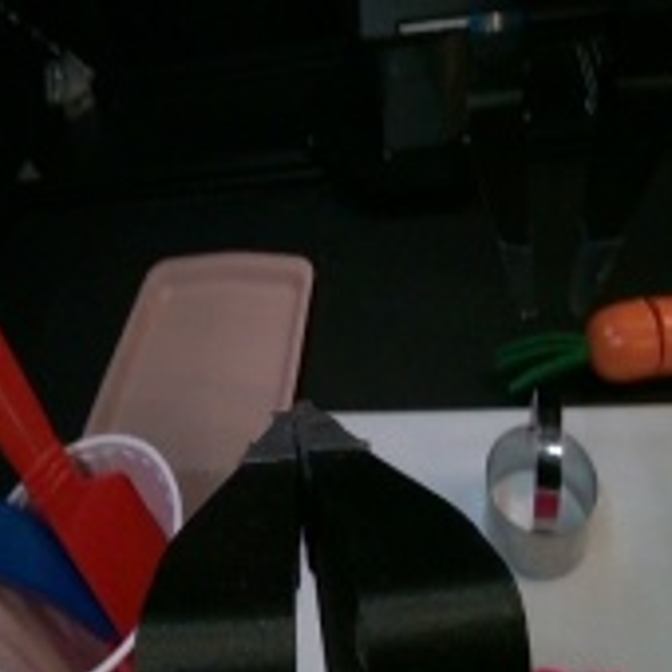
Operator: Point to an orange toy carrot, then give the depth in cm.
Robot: <658, 334>, 37.7 centimetres
